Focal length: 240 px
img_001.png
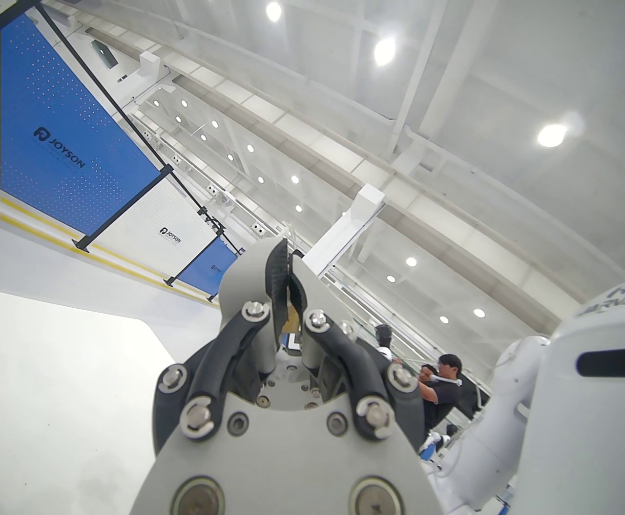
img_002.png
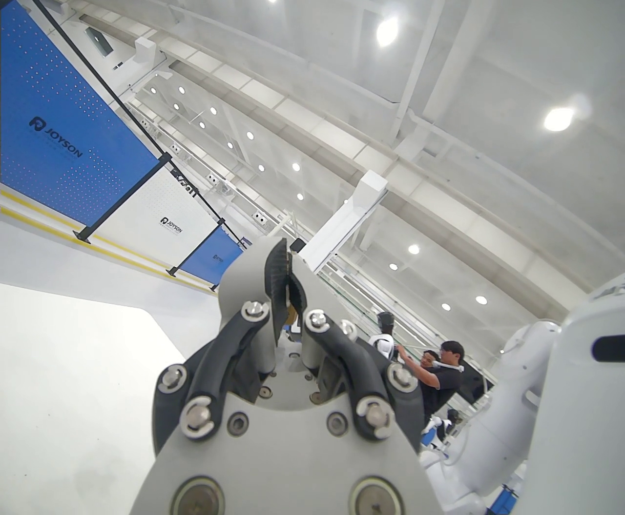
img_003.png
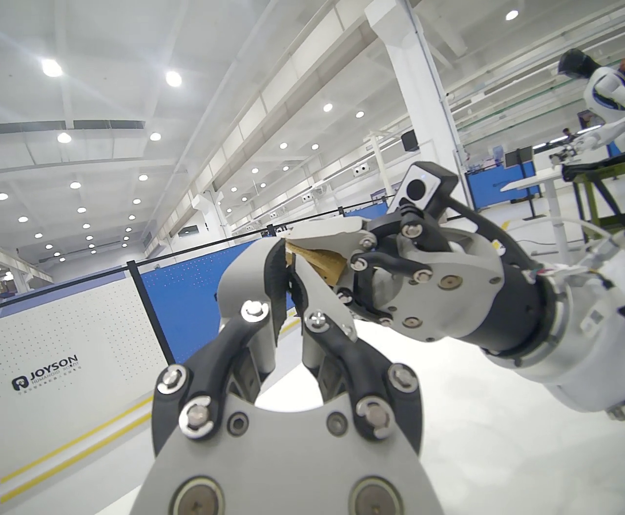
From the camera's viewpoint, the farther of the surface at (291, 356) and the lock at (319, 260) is the surface at (291, 356).
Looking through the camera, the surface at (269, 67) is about 4.78 m away.
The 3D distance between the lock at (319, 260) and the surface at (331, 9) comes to 5.68 m.
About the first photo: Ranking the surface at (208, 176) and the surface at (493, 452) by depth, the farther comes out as the surface at (208, 176).
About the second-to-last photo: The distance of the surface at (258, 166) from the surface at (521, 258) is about 7.38 m.
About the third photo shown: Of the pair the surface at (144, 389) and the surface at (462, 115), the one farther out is the surface at (462, 115).
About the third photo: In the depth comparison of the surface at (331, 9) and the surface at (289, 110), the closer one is the surface at (331, 9).
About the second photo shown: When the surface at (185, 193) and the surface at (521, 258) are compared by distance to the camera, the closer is the surface at (185, 193).
